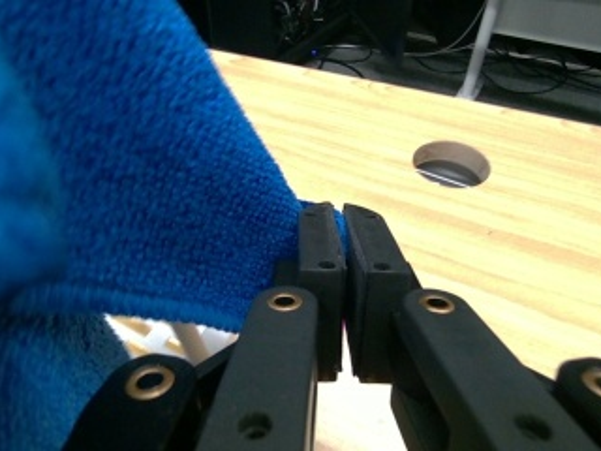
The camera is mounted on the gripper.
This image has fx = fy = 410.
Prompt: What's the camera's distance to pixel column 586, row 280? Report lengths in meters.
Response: Approximately 0.205 meters.

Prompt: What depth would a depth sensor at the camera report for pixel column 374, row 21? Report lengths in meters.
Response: Approximately 1.586 meters.

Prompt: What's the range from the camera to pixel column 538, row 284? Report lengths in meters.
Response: It's 0.205 meters away.

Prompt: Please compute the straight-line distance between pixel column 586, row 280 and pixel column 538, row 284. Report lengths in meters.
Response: That's roughly 0.025 meters.

